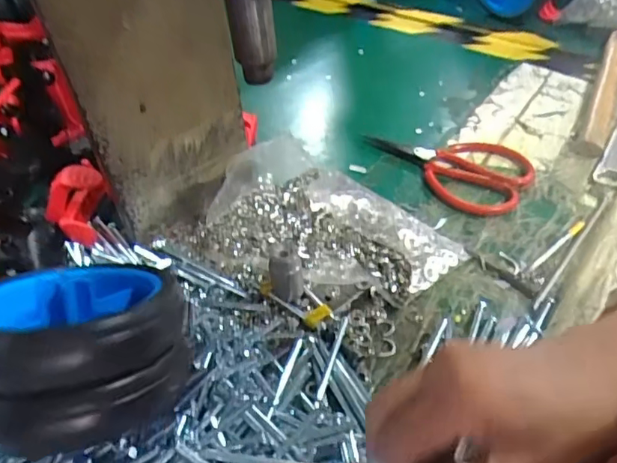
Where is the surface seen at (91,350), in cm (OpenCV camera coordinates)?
(-11.4, 6.2, 29.2)

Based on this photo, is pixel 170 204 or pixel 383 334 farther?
pixel 170 204

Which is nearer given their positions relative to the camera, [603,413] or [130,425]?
[603,413]

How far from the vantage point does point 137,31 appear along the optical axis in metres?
0.421

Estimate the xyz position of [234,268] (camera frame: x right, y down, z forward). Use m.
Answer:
(-0.067, 0.033, 0.503)

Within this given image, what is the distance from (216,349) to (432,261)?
0.680 feet

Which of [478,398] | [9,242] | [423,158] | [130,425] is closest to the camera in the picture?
[478,398]

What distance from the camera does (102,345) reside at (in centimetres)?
29.5

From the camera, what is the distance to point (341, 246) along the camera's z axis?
20.38 inches

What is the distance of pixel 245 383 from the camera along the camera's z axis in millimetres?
389

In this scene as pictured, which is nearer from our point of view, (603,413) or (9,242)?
(603,413)

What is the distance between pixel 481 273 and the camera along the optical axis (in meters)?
0.497

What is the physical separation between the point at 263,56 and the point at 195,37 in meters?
0.139

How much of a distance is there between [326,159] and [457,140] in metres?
0.150

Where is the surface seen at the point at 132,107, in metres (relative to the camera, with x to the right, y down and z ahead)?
(-0.149, -0.104, 0.469)

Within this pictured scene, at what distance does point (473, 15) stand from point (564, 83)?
9.32 inches

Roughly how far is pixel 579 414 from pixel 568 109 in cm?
50.6

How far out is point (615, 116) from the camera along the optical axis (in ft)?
2.110

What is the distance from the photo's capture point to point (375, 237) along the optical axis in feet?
1.687

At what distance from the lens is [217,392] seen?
381 millimetres

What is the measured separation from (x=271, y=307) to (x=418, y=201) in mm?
201

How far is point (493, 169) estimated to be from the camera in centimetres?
59.5

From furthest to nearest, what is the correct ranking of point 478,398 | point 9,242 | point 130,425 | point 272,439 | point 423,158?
point 423,158 → point 9,242 → point 272,439 → point 130,425 → point 478,398
